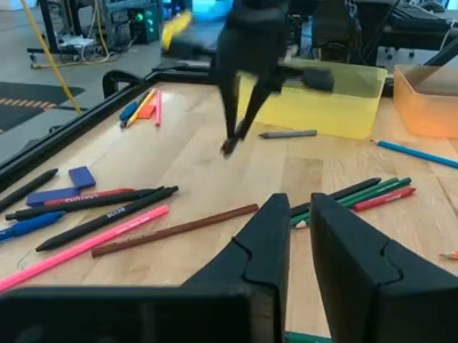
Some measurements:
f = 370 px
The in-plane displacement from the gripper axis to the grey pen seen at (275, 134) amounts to 0.2 cm to the right and 11.1 cm down.
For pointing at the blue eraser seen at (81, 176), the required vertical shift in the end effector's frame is down.
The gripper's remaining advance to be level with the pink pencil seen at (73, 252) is 17.3 cm.
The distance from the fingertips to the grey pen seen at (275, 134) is 43.8 cm.
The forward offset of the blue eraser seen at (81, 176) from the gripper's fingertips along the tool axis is 29.2 cm.
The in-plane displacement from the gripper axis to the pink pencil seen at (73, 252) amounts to 17.8 cm to the left and 13.9 cm down.
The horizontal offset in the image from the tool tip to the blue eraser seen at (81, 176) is 22.4 cm to the left.
